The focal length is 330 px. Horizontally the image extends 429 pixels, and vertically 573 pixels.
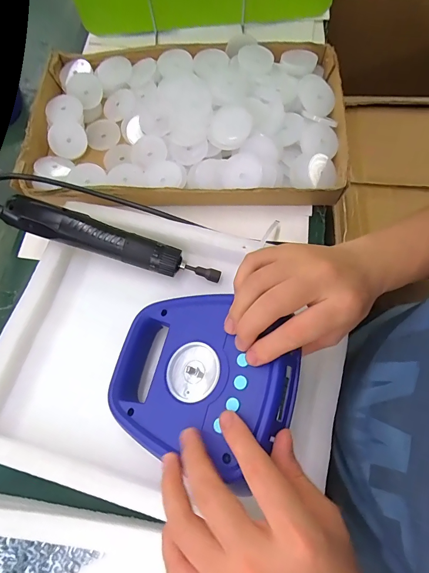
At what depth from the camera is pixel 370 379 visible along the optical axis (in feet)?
1.056

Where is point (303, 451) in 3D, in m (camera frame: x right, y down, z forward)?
(0.083, 0.154, 0.306)

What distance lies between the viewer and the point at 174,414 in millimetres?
281

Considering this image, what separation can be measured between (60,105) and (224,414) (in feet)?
1.572

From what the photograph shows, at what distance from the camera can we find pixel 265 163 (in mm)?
418

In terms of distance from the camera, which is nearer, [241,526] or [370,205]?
[241,526]

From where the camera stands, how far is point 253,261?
0.897ft

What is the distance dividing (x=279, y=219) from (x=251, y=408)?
262 mm

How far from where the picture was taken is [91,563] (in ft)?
0.979

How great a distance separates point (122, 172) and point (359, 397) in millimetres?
395

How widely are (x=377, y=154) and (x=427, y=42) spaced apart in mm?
539

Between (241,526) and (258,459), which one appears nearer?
(241,526)

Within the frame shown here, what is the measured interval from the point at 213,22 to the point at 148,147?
0.909 ft

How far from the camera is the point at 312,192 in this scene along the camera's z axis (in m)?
0.401

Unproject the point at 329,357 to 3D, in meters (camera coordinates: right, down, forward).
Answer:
(0.114, 0.070, 0.325)

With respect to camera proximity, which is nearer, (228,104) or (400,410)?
(400,410)

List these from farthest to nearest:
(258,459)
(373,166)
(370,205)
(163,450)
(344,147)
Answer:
(373,166) > (370,205) > (344,147) > (163,450) > (258,459)

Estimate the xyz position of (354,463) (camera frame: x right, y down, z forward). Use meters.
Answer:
(0.132, 0.167, 0.310)

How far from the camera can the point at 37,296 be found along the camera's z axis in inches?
14.94

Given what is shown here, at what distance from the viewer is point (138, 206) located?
0.402 meters

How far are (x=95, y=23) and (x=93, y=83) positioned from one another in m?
0.121

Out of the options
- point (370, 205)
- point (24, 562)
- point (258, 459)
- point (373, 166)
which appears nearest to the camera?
point (258, 459)

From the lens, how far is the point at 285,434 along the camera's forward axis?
24.6 centimetres
